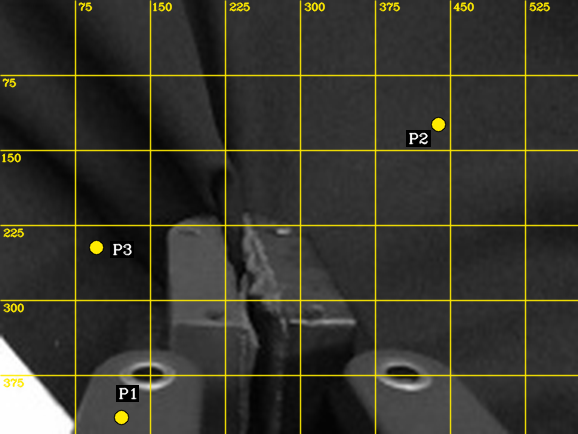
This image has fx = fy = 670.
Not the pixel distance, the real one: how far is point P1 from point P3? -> 1.8 inches
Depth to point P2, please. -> 6.0 inches
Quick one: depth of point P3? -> 4.0 inches
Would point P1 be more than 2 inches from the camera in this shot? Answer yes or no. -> yes
